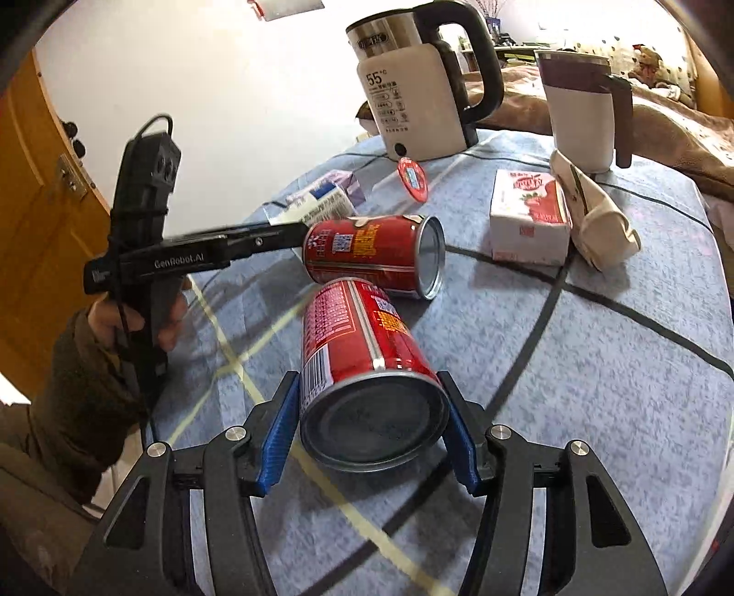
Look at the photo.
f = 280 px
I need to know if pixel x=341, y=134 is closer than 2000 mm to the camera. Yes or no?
Yes.
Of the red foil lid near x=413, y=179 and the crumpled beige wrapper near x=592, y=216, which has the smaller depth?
In the comparison between the red foil lid near x=413, y=179 and the crumpled beige wrapper near x=592, y=216, the closer to the camera is the crumpled beige wrapper.
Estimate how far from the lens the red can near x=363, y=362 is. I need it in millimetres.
Seen from the camera, the red can near x=363, y=362 lies at a depth of 89 mm.
